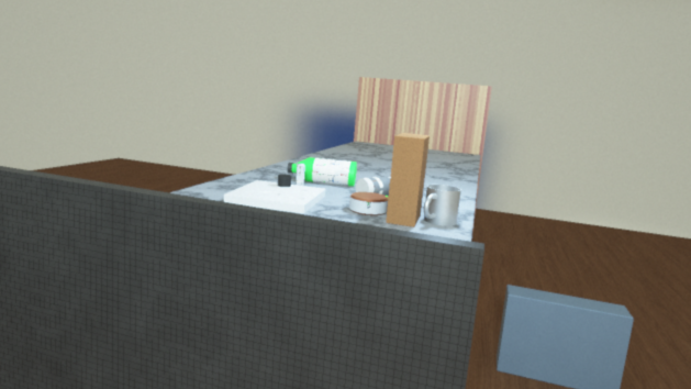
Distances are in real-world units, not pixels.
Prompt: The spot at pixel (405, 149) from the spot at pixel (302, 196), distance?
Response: About 10.5 inches.

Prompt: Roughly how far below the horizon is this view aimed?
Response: About 12°.

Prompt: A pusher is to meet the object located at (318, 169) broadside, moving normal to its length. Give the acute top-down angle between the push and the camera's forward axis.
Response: About 7°.

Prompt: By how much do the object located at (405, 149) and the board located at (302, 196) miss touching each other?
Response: About 6.7 inches.

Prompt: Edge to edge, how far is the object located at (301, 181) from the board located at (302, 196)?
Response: About 1.2 inches.

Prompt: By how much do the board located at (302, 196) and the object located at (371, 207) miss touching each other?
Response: About 3.1 inches.

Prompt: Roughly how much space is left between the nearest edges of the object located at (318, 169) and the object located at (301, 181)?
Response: About 2.3 inches.

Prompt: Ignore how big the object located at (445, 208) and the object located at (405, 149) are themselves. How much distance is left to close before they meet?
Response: About 0.3 inches.

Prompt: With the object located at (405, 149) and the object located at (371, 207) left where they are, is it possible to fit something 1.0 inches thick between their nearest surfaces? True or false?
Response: False.

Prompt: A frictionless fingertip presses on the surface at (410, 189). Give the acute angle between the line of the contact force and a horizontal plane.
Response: About 0°.

